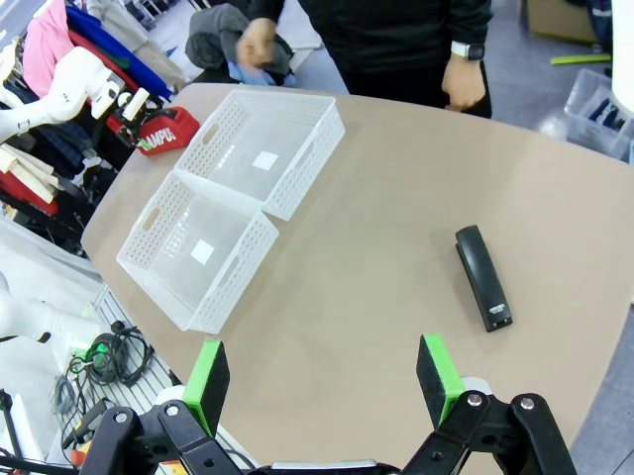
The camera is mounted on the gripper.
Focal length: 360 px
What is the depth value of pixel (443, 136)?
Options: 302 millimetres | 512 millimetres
512 millimetres
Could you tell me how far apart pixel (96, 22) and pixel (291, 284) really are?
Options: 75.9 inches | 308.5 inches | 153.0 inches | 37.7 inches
75.9 inches
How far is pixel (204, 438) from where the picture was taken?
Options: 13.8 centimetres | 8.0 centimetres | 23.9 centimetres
8.0 centimetres
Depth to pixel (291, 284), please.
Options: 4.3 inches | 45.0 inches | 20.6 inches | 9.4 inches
20.6 inches
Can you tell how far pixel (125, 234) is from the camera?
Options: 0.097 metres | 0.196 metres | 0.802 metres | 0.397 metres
0.802 metres
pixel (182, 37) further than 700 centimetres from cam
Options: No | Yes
No
